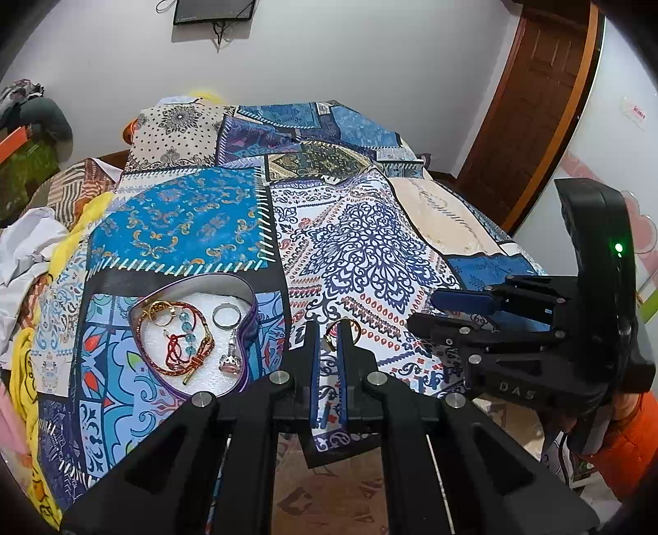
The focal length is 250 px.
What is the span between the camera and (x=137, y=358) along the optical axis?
0.14 meters

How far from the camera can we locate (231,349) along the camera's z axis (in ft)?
0.47

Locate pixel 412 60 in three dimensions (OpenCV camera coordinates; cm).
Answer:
(54.1, -134.5, 118.3)

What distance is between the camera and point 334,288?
18.5 cm

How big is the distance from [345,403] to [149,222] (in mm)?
275

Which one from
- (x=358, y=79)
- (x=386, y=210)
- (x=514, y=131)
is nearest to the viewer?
(x=386, y=210)

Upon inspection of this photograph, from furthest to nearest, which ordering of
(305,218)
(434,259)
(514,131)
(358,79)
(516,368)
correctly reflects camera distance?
(514,131), (358,79), (305,218), (434,259), (516,368)

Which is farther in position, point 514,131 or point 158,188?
point 514,131

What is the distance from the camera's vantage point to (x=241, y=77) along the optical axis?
102.3 cm

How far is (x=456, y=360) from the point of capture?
0.499 feet

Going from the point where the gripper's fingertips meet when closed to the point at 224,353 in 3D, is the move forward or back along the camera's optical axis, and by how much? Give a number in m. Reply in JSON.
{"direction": "forward", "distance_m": 0.020}

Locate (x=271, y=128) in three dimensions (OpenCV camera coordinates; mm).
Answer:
(-158, -371, 600)

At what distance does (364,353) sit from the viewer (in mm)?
96

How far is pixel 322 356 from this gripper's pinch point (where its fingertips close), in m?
0.03

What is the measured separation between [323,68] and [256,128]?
3.181 ft

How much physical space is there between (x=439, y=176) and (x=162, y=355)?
2465 millimetres

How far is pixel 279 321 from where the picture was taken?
0.641 feet

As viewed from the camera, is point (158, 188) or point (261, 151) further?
point (261, 151)

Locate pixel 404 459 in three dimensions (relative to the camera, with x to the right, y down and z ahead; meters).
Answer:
(0.018, 0.047, 0.046)

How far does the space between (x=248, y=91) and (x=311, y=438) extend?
4.970 ft

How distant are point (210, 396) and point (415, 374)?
123 mm

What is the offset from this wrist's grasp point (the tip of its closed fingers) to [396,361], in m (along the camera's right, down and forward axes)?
(0.044, 0.028, 0.021)

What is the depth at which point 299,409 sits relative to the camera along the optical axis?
70 millimetres

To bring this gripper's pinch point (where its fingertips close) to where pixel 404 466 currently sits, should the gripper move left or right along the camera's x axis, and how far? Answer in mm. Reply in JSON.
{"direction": "right", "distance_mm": 18}

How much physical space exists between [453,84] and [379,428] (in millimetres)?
2140

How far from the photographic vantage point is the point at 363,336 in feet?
0.55

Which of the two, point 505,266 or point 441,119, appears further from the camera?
point 441,119
